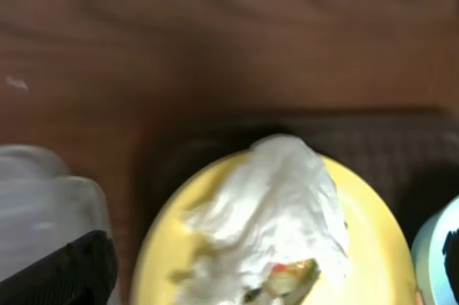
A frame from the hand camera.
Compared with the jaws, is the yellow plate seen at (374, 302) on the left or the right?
right
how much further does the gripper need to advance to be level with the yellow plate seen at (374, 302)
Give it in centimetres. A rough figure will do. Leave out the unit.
11
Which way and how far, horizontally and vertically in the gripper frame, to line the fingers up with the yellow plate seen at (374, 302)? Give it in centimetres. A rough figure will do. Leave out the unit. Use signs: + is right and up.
(7, -16)
